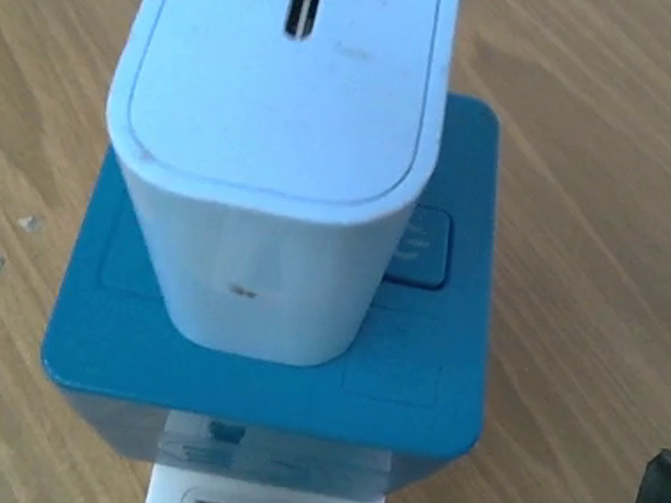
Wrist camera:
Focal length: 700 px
depth from camera for point (383,307)
In mm, please.
It's roughly 96 mm from the lens.
the camera and point (213,98) more than 40 mm apart? True or false?
True
What is the distance between the camera and point (528,52) in mm?
239 mm, roughly.
What's the distance to point (138,340) from the camera position in mm?
Roughly 90 mm.
Distance of point (381,87) from the lens in mm?
Close to 61 mm.
Does point (427,162) lie farther from the camera than point (252,457)? True or false?
False
Estimate, in the real 3D scene, the distance from point (528,52) to point (213,98). In mm, please.
Close to 203 mm.
Can you measure point (427,162) to point (252,457) in mm?
It's about 71 mm.
